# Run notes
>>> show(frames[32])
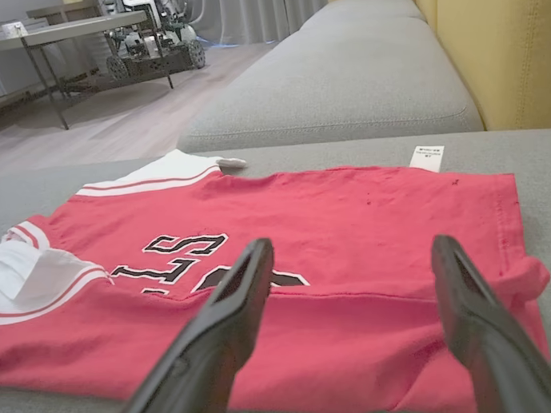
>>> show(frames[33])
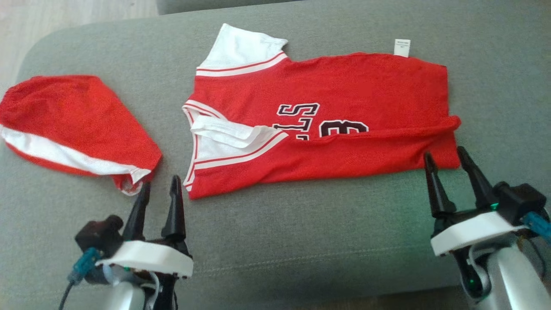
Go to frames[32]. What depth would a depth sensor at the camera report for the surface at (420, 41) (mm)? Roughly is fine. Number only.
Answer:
1003
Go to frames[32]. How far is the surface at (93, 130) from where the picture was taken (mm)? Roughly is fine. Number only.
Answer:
2133
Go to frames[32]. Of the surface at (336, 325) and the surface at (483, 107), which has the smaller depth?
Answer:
surface at (336, 325)
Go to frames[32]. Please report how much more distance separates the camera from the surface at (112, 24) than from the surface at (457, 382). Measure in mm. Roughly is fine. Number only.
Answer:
2032
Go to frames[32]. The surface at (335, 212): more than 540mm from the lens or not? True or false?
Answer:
false
